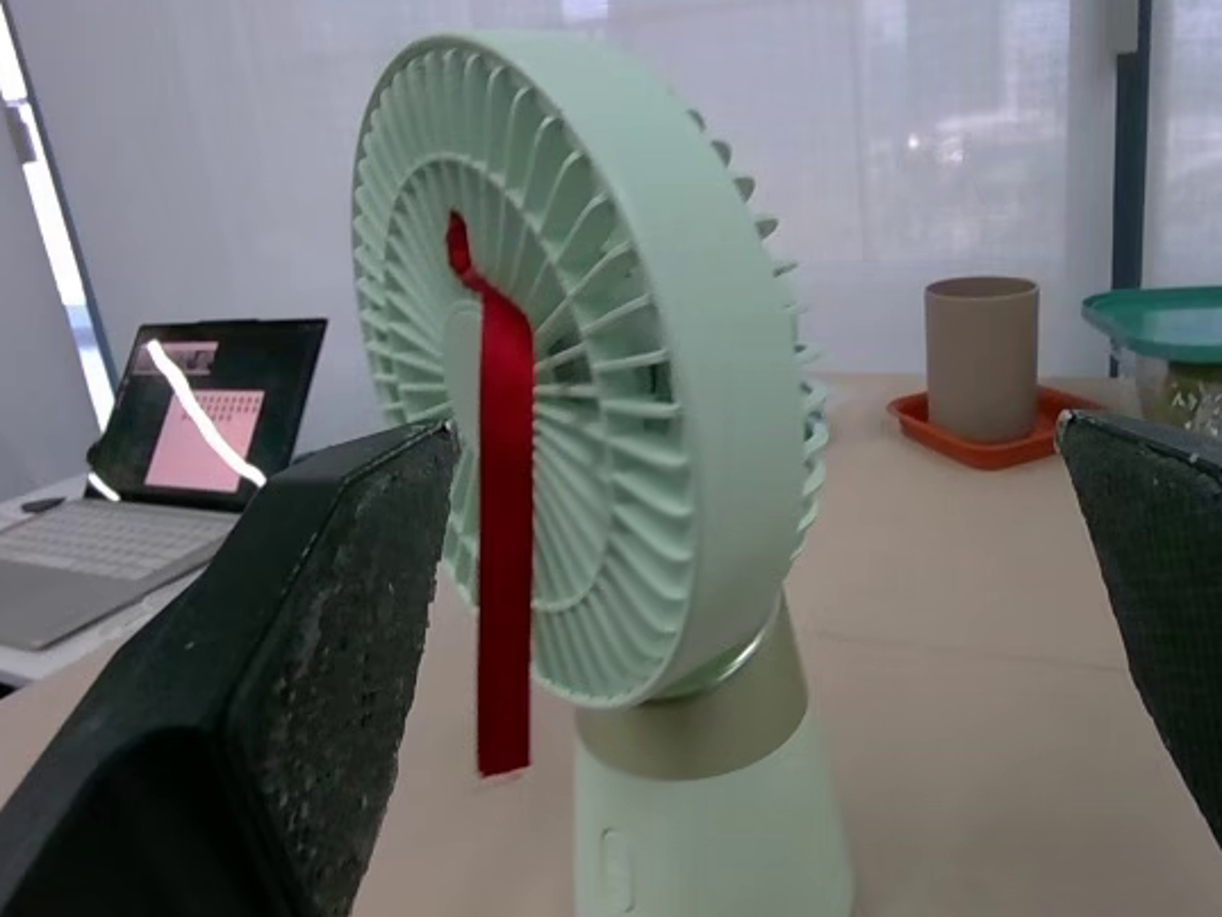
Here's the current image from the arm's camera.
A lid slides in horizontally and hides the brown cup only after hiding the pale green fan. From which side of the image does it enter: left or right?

Left

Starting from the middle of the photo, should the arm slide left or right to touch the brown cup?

Right

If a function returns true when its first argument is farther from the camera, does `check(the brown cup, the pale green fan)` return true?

Yes

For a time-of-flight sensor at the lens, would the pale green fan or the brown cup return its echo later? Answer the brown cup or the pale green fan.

The brown cup

